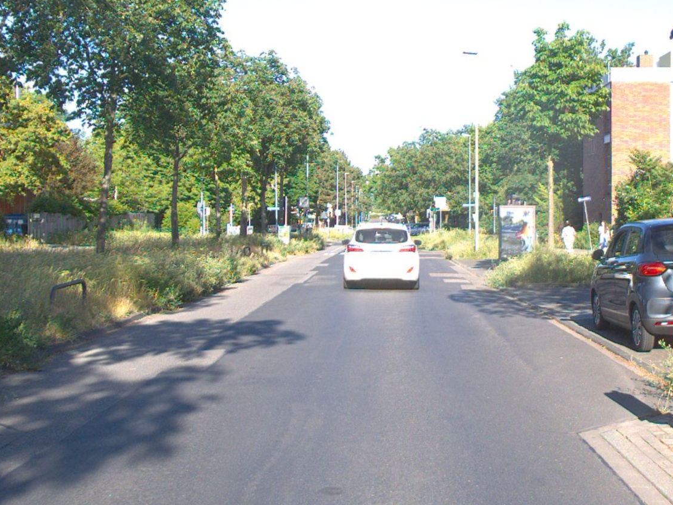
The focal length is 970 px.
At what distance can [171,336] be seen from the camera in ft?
45.5

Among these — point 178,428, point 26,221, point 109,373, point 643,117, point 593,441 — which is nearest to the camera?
point 593,441

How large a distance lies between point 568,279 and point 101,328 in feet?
40.2

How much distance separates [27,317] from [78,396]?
7.42ft

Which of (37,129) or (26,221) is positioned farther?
(26,221)

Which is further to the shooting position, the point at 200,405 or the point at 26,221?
the point at 26,221

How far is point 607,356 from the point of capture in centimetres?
1153

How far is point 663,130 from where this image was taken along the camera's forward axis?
57.0 metres

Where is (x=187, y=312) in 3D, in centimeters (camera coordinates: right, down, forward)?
(-270, 104, 1794)

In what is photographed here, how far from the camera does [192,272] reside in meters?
21.2

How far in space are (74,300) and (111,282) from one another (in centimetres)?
242

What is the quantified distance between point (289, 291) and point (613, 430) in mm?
15443

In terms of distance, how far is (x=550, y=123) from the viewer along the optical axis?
943 inches

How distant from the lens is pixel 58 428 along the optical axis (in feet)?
25.0

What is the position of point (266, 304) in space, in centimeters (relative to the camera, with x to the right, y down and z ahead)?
(-134, 96, 1896)

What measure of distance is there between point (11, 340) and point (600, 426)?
6680mm

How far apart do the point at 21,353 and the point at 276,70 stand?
136 feet

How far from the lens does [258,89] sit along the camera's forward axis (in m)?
50.4

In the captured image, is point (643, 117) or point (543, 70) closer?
point (543, 70)

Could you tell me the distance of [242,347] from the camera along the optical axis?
12227 mm

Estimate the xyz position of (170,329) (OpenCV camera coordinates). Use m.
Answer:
(-2.49, 1.10, 14.81)

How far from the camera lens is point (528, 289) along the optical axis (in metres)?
22.7

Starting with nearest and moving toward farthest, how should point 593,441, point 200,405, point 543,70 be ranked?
point 593,441
point 200,405
point 543,70
